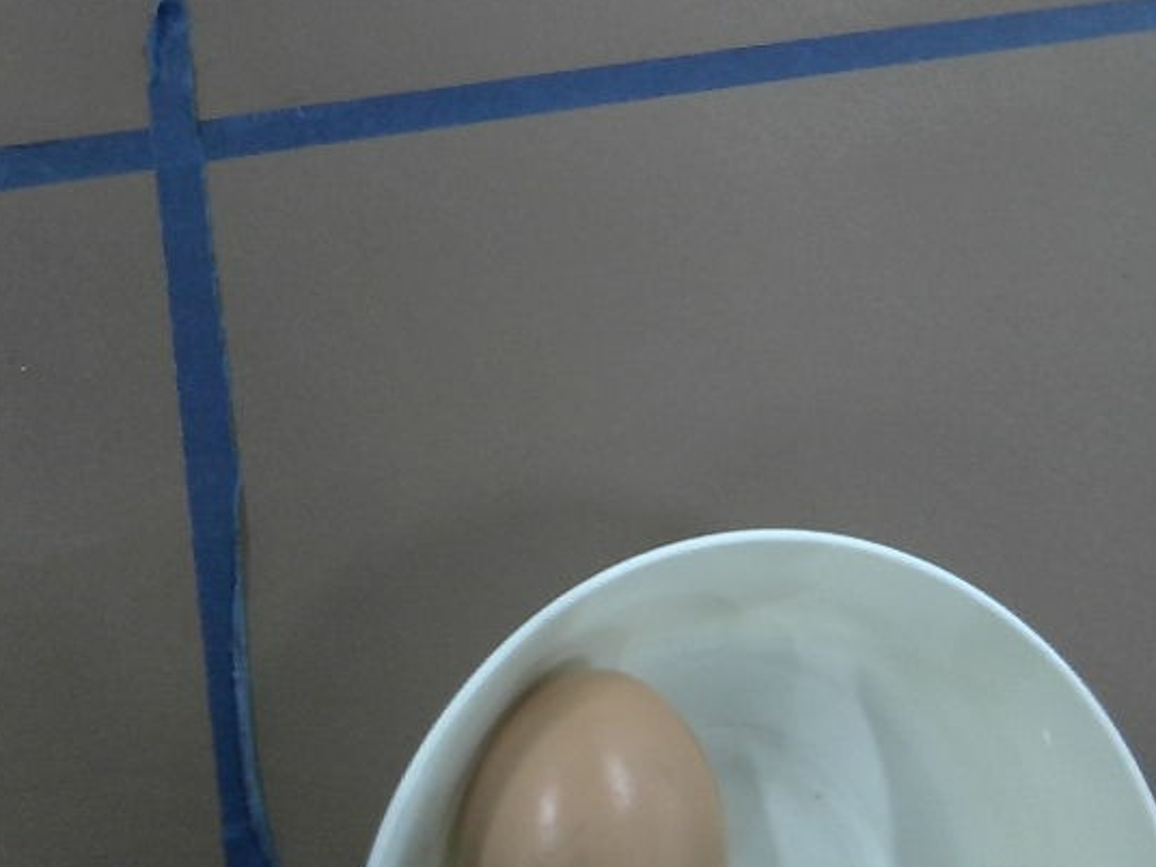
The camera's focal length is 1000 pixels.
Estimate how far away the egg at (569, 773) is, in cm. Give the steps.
Actual size ≈ 3.8 cm
Edges: (473, 773), (712, 773)
Apparent size = 712 − 473 = 239 px
Distance from the camera = focal length × actual size ÷ apparent size = 1000 × 3.8 ÷ 239 = 15.9 cm
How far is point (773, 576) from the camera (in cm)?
17.4
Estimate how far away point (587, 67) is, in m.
0.233
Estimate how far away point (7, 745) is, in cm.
17.8
